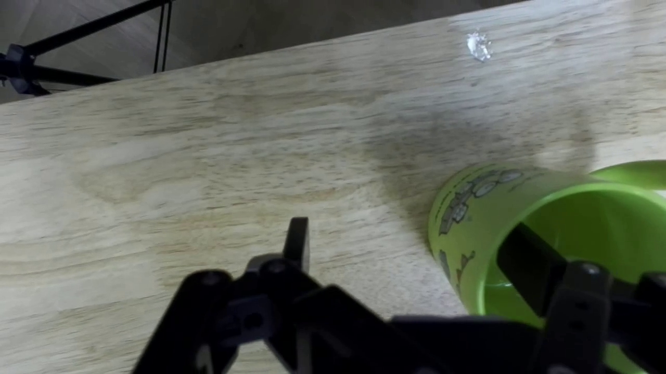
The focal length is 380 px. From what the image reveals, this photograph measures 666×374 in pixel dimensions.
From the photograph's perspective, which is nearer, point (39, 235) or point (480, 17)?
point (480, 17)

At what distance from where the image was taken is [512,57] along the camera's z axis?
0.221m

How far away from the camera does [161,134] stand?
23.6cm

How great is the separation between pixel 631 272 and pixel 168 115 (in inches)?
10.16

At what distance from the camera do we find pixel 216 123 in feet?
0.765

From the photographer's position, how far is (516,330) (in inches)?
3.67

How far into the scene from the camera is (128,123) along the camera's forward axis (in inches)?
9.26

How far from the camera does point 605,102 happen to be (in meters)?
0.223

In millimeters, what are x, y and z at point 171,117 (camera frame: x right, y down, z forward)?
(-100, -44, 234)

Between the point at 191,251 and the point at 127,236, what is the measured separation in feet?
0.140

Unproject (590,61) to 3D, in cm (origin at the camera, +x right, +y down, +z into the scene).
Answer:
(14.7, -7.4, 22.0)

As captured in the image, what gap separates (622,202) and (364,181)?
128 millimetres

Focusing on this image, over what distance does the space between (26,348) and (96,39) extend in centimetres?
83.9

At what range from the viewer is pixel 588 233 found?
20.1cm

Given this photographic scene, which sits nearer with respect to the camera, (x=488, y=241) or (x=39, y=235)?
(x=488, y=241)

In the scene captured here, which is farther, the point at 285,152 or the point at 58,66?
the point at 58,66

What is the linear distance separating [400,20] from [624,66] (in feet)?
2.359

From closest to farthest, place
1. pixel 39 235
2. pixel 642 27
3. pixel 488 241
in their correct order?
pixel 488 241, pixel 642 27, pixel 39 235

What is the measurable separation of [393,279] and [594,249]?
11.2 centimetres

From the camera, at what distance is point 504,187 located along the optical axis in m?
0.172

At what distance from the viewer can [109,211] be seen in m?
0.245

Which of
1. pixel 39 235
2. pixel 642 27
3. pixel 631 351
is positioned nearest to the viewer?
pixel 631 351

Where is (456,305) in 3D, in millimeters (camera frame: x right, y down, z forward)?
(79, 76, 248)
